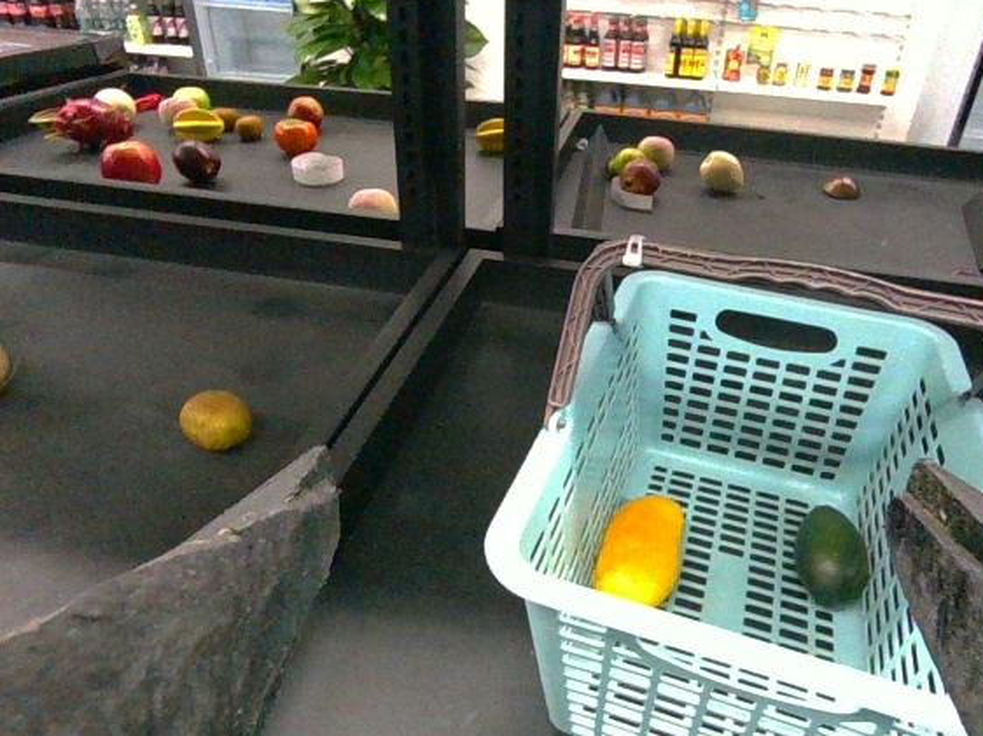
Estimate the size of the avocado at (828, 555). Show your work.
Actual size ≈ 7.6 cm
Endpoints: (808, 514), (851, 600)
Size in the image = √((851 - 808)² + (600 - 514)²) = 96 px
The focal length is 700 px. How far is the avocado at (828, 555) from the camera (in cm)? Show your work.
Distance = focal length × actual size / size in the image = 700 × 7.6 / 96 = 55.4 cm
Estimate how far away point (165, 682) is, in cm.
6.9
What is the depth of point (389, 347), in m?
0.792
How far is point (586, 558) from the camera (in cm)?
54.6
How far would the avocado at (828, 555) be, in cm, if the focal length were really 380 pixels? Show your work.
Distance = focal length × actual size / size in the image = 380 × 7.6 / 96 = 30.1 cm
